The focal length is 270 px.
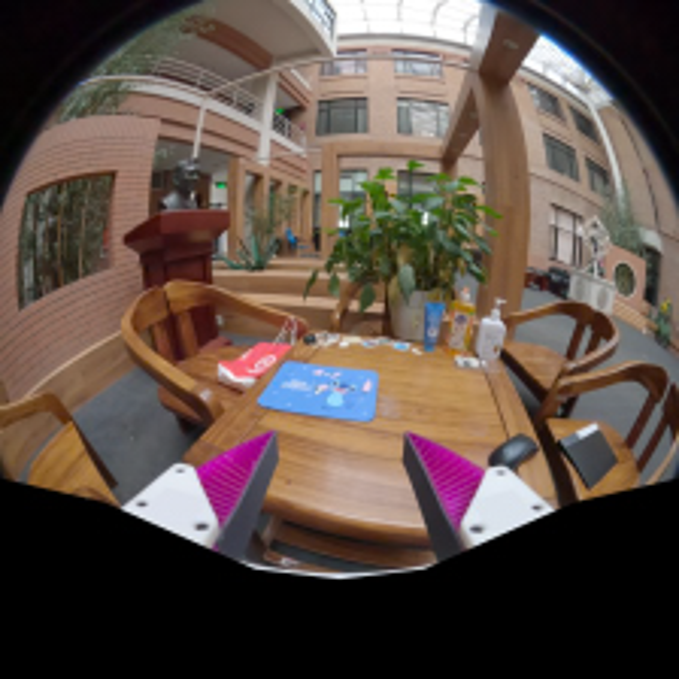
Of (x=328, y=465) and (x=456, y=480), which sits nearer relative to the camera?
(x=456, y=480)

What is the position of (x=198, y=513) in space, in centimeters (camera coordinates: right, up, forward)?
(-5.0, -6.1, 6.7)

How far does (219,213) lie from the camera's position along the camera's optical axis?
5.045ft

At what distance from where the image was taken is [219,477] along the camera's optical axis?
0.323 feet

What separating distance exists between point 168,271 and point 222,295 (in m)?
0.589

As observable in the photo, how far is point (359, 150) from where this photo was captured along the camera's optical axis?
3900mm

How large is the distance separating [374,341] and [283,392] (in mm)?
412

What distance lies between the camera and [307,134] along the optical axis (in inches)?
264.61

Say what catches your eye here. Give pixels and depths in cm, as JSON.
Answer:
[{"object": "large potted plant", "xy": [395, 244], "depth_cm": 114.8}, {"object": "round wooden table", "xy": [350, 456], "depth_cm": 43.2}, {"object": "small black mouse", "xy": [516, 453], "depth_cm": 37.0}, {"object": "white bottle", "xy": [489, 334], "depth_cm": 75.0}, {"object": "blue cup", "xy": [434, 319], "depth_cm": 79.9}]

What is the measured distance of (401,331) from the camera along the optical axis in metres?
1.300

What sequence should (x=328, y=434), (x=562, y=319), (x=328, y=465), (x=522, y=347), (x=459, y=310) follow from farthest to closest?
(x=562, y=319), (x=522, y=347), (x=459, y=310), (x=328, y=434), (x=328, y=465)

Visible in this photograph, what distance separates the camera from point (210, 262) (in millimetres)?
1714

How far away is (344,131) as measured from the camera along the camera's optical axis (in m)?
6.423

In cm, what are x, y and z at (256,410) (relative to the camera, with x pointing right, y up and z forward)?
(-18.1, -15.6, 54.1)

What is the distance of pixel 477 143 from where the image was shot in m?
4.942

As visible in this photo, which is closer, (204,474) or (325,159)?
(204,474)

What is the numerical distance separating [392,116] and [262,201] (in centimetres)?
483.0

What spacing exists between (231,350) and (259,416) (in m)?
0.767
